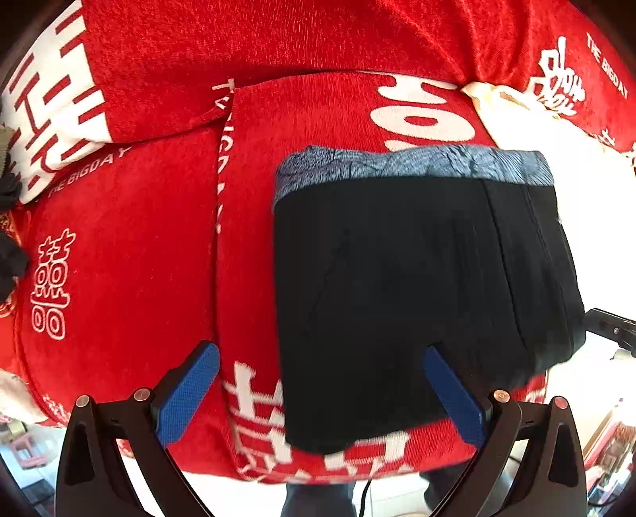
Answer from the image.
Input: What depth would a depth sensor at the camera report for the blue-grey waistband at (413, 165)? Tell me briefly.
Output: It's about 14.2 centimeters away.
Input: Which would the camera see as farther away: the surface at (401, 440) or the red cloth at (131, 255)? Tell me briefly.
Output: The red cloth at (131, 255) is further away.
Input: The surface at (243, 308) — depth? Tell me briefly.
Output: Its depth is about 21.2 centimeters.
Input: Along the viewing direction, how far away is the surface at (156, 393)? Tell me briefly.
Output: Maybe 6.8 centimeters.
Input: Tell me which of the surface at (208, 198) and the surface at (150, 324) sits nearer to the lens. Tell me briefly.
Output: The surface at (150, 324) is closer to the camera.
Input: Could you estimate how far the surface at (231, 141) is from the camera? Tell me briefly.
Output: Depth: 26.4 centimeters.
Input: Camera distance of the surface at (326, 362)? Tell me briefly.
Output: That's 13.1 centimeters.
